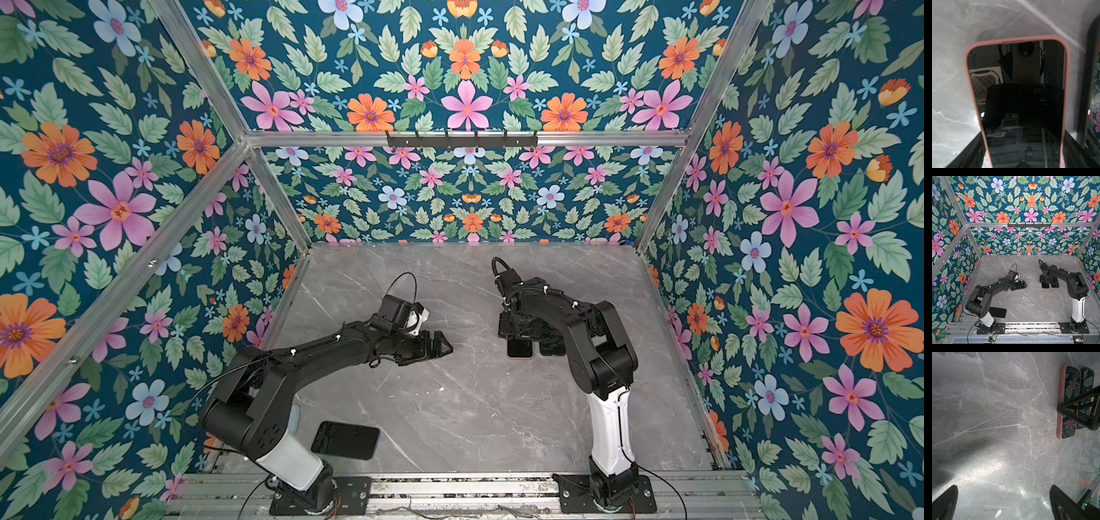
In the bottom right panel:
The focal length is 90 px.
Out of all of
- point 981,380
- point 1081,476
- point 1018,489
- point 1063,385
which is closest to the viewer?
point 981,380

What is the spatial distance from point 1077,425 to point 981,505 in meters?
0.297

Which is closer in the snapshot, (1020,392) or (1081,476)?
(1020,392)

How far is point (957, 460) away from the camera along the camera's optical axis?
0.332ft

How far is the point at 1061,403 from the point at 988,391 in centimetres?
16.4

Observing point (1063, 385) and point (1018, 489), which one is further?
point (1063, 385)

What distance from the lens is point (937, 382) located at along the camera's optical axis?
0.081m

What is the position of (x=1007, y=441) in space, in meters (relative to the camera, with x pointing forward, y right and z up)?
(0.145, -0.014, -0.008)

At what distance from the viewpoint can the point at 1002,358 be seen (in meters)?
0.123

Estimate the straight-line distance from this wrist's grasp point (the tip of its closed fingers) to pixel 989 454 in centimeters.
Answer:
5.1

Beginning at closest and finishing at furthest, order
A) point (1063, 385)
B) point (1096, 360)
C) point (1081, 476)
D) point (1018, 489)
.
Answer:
point (1018, 489) < point (1063, 385) < point (1096, 360) < point (1081, 476)

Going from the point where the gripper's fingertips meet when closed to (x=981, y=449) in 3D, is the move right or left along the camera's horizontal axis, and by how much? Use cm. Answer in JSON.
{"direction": "left", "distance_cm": 3.3}

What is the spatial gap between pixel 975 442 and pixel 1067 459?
11.03 inches

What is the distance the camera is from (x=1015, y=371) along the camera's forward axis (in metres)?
0.138

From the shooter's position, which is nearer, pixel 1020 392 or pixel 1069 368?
pixel 1020 392

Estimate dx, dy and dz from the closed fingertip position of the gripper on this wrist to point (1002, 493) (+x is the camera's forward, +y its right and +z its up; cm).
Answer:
(5.8, -1.0, -3.6)

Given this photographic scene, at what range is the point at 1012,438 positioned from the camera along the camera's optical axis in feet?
0.494

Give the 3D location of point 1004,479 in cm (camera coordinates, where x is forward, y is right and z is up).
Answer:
(15.0, -2.0, -6.7)

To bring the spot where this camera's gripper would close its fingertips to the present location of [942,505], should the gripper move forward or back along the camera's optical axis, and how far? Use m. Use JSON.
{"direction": "back", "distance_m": 0.030}

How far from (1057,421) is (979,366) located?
0.625 ft

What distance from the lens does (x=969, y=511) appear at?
0.386 feet

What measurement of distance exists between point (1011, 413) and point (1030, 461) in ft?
0.319

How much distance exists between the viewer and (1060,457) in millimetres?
264

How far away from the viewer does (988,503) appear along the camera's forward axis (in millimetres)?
135

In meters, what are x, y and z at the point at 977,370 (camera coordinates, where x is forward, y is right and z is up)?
(0.104, -0.045, 0.071)

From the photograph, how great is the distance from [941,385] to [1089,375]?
1.134ft

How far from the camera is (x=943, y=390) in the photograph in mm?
85
